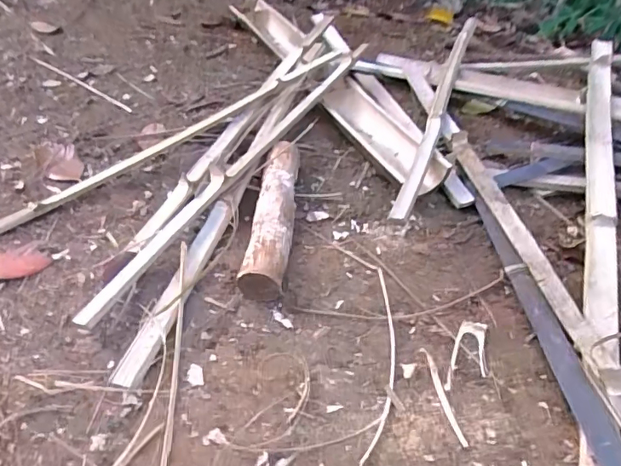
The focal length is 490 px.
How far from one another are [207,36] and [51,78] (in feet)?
1.497

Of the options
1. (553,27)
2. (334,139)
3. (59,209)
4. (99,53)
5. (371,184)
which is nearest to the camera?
(59,209)

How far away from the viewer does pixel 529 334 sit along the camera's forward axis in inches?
27.17

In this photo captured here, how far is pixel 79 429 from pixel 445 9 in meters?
1.486

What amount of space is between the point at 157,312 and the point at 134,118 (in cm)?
54.0

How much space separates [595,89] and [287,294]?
705 mm

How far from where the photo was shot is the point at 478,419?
0.597m

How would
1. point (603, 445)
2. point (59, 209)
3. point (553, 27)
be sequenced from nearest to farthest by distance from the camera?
point (603, 445) < point (59, 209) < point (553, 27)

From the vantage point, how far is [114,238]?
0.754 meters

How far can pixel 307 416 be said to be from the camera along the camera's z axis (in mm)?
585

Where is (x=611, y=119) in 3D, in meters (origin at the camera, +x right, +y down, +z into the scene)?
(0.540, -0.205, 0.915)

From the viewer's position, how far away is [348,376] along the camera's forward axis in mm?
623

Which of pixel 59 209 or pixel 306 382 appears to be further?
pixel 59 209

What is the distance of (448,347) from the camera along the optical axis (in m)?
0.664

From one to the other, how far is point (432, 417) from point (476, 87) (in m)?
0.738

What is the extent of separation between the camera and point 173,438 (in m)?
0.557

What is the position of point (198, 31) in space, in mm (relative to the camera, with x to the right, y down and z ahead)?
(-332, -596, 1420)

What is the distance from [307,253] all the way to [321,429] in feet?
0.897

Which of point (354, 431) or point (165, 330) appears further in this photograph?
point (165, 330)

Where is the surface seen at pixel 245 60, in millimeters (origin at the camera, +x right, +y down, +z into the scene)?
(-170, -452, 1273)

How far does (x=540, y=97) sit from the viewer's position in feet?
3.276

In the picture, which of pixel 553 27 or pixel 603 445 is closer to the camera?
pixel 603 445

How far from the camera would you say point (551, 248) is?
31.68 inches
